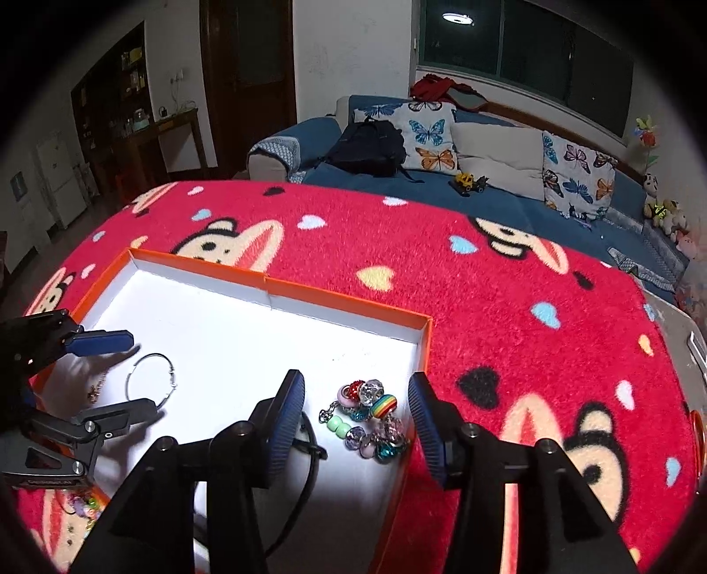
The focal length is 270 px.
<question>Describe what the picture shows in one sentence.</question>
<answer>Robot grippers reach over a shallow white box with an orange rim that holds bracelets, set on a red patterned cloth in front of a blue sofa.</answer>
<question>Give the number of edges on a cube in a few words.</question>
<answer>Twelve edges</answer>
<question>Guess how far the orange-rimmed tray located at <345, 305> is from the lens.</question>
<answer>~17.9 cm</answer>
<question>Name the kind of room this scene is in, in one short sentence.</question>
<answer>It looks like a living room.</answer>
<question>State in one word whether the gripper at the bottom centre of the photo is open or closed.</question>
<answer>Open</answer>
